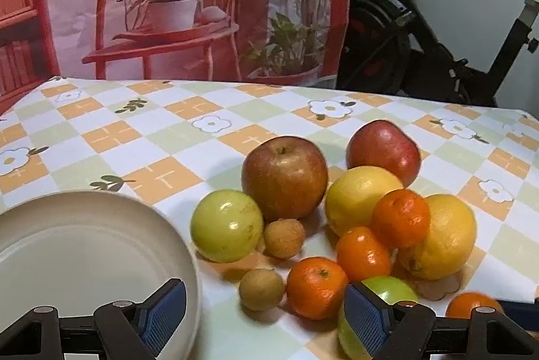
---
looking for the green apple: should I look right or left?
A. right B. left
A.
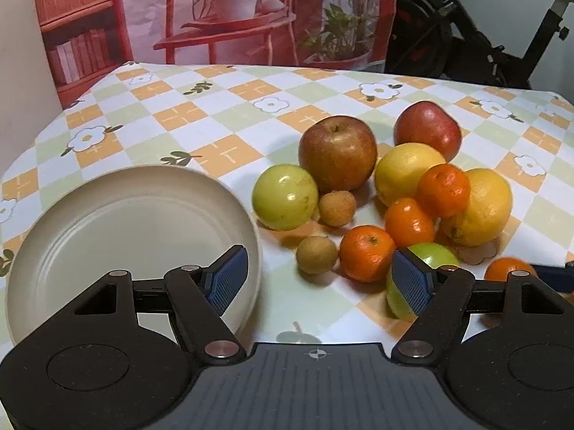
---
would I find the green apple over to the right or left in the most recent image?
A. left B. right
B.
